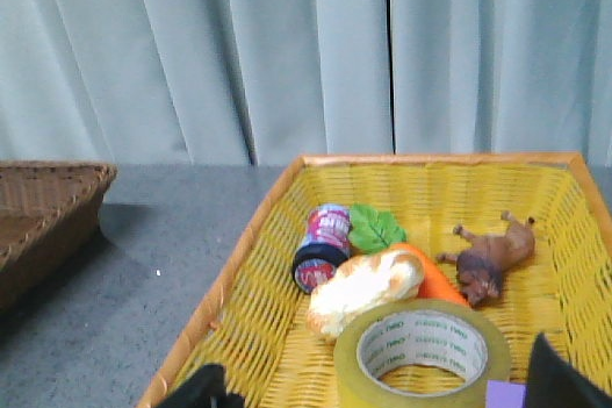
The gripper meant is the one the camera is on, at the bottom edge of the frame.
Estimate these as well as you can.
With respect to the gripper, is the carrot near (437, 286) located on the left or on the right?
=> right
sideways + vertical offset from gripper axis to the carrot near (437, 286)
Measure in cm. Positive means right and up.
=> (4.8, -11.5)
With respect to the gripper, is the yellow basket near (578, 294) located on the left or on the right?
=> right
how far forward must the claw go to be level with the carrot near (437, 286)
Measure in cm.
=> 30.4
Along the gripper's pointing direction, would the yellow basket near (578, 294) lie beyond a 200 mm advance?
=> yes
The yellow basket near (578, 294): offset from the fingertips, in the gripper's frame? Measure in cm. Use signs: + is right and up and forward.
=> (15.5, -11.9, 29.9)
